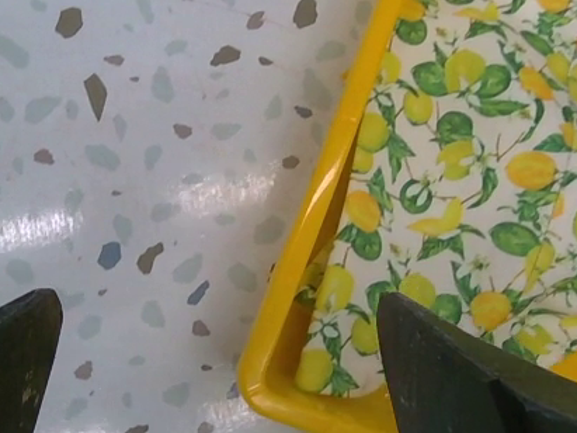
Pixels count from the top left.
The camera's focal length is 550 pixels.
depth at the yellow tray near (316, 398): 10.8 inches.
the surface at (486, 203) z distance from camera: 12.0 inches.
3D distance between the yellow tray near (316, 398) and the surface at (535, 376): 7.7 inches.
